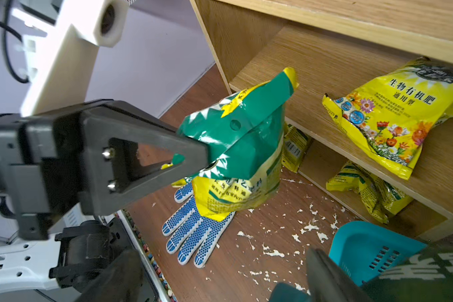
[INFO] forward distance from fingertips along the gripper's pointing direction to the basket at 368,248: 0.13 m.
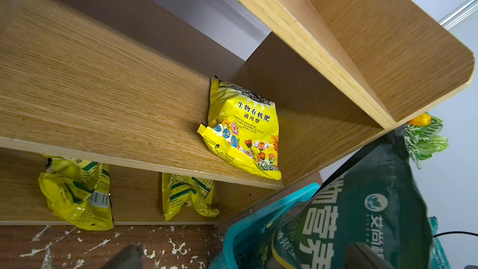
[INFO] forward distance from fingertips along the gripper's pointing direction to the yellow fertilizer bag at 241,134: 0.16 m.
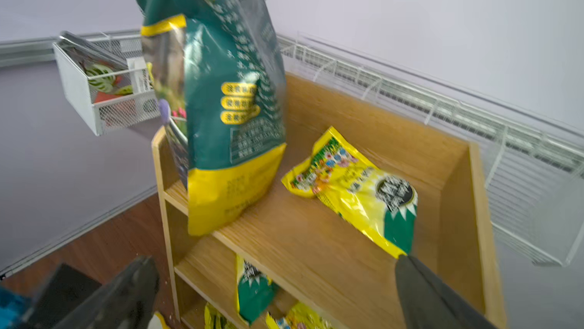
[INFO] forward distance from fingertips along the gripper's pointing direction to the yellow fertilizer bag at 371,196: 0.17 m.
